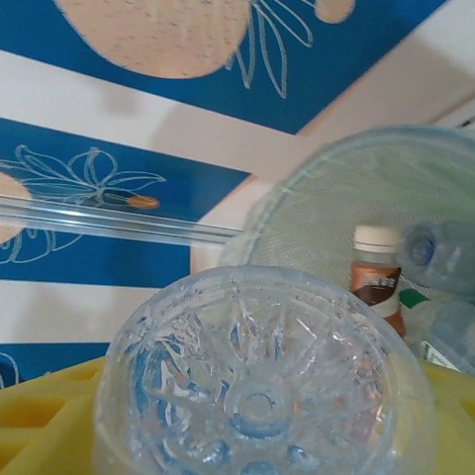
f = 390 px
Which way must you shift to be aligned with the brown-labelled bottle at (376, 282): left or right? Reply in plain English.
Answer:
With the gripper as reference, the brown-labelled bottle at (376, 282) sits to the right.
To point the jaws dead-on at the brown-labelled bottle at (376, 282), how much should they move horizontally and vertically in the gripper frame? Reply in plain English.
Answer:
The alignment correction needed for the brown-labelled bottle at (376, 282) in the gripper's frame is 8.2 centimeters right and 7.8 centimeters down.
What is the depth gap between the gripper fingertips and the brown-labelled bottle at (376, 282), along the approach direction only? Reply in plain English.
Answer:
The remaining forward travel before the fingers are even with the brown-labelled bottle at (376, 282) is 16.1 centimeters.
